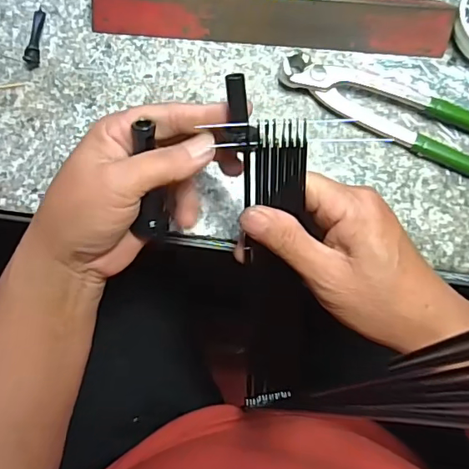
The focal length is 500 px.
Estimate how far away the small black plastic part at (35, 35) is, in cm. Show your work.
Edge pixels: (38, 9), (30, 70)
True span ≈ 4.5 cm
Span in pixels = sqrt((38 - 30)^2 + (70 - 9)^2) = 62 px
Distance = focal length * true span / span in pixels = 500 * 4.5 / 62 = 36.3 cm
